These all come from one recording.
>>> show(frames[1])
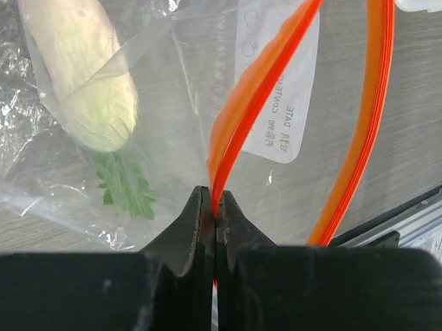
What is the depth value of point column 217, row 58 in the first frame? 12.9 inches
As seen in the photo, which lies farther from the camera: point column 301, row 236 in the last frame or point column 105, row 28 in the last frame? point column 301, row 236 in the last frame
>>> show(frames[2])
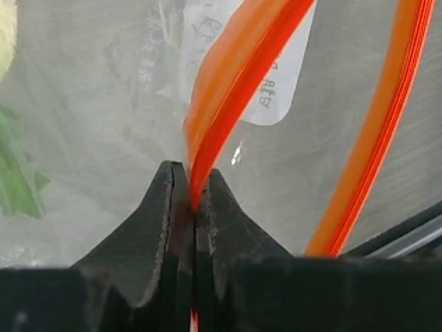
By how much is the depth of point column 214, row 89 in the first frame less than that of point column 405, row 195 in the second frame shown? 9.1 inches
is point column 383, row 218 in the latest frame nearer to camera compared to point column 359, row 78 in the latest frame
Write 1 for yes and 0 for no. 0
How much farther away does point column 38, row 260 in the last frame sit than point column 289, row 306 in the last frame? 12.2 inches
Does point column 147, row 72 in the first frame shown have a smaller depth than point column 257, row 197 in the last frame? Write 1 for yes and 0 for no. 1
